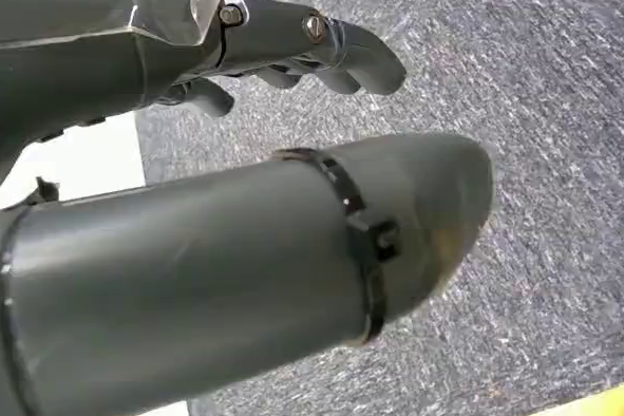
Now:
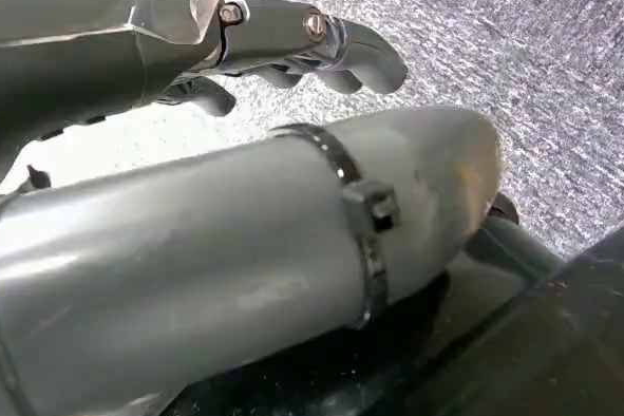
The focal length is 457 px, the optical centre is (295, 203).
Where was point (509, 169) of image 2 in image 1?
[603, 199]
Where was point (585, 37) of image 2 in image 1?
out of view
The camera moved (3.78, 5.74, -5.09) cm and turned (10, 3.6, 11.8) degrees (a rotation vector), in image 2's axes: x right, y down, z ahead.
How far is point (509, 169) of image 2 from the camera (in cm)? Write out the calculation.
Match in image 1: (603, 199)
Lens distortion: small
Corrected for the turn = (603, 199) rotated by (-10, -3.6, -11.8) degrees = (565, 219)
Disparity in x = 565 - 509 = 56 px
Pixels from centre = 565 - 295 = 270 px
Depth = (focal length · move right - pixels from centre · move ahead) / disparity = (457 · 3.78 - 270 · (-5.09)) / 56 = (1727.46 - (-1374.3)) / 56 = 3101.76 / 56 = 55.4 cm
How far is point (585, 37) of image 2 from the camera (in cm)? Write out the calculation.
Match in image 1: out of view, so can't triangulate
Depth by eye ≈ 49.3 cm
